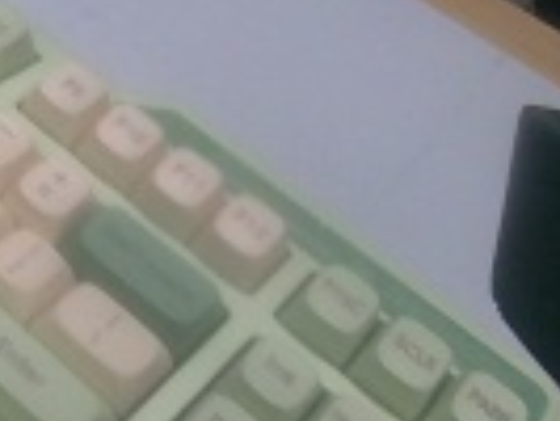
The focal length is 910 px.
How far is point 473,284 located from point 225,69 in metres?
0.109

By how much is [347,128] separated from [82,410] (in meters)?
0.180

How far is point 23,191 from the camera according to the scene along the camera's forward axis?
199 mm

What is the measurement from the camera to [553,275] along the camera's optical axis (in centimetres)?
9.6

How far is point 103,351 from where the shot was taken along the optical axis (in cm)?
18.2

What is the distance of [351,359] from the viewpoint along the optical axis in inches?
8.28

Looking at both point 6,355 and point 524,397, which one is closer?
point 6,355

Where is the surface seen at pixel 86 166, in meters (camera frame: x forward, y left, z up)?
(0.219, 0.048, 0.011)

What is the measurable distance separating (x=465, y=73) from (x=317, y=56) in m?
0.070

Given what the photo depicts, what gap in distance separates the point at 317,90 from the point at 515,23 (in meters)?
0.179

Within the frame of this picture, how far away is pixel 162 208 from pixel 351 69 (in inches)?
6.35

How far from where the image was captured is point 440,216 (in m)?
0.316

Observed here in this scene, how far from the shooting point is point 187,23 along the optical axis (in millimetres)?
333

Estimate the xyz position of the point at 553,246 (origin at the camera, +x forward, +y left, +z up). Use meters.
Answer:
(0.096, -0.026, -0.003)

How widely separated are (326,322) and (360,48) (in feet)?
0.612

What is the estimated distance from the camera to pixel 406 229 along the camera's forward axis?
30.4 centimetres

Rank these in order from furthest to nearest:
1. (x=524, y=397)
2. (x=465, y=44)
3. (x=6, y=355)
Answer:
1. (x=465, y=44)
2. (x=524, y=397)
3. (x=6, y=355)

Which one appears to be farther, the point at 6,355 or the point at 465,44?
the point at 465,44

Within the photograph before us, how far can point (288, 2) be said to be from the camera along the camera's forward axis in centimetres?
37.2

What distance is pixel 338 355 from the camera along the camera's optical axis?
20.9 cm

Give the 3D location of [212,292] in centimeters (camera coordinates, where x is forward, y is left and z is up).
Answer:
(20.0, 1.5, -1.8)

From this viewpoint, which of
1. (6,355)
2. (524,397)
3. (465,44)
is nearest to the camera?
(6,355)
